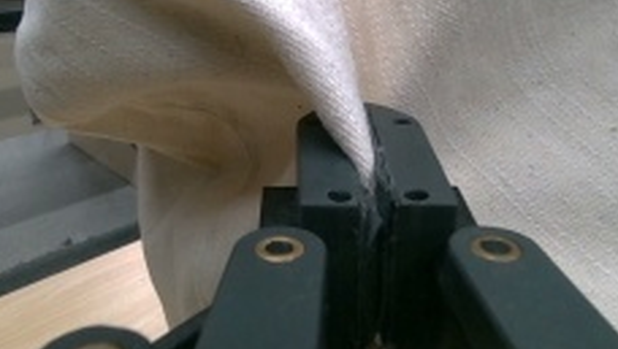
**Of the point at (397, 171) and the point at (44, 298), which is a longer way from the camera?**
The point at (44, 298)

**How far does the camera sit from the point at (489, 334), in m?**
0.063 m

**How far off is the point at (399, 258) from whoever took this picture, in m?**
0.083 m

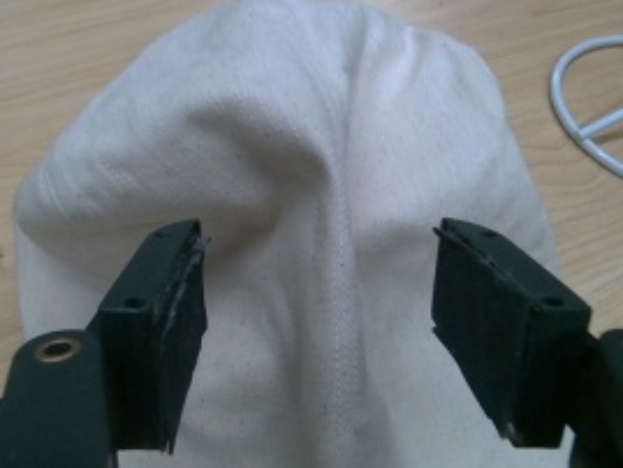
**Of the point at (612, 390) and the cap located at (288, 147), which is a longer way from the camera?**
The cap located at (288, 147)

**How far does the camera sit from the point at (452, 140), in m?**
0.160 m

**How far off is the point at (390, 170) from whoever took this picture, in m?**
0.151 m

